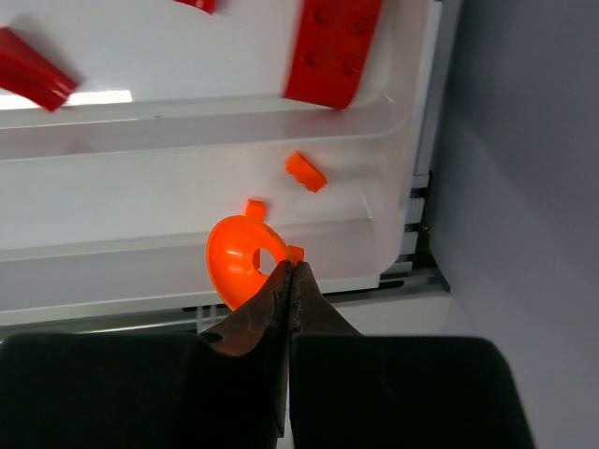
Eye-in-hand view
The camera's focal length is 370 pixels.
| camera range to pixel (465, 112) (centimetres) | 21.8 |
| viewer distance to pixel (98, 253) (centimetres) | 21.9 |
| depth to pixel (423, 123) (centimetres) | 22.1 |
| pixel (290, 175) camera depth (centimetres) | 20.7 |
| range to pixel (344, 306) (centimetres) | 27.3 |
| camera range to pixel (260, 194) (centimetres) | 21.2 |
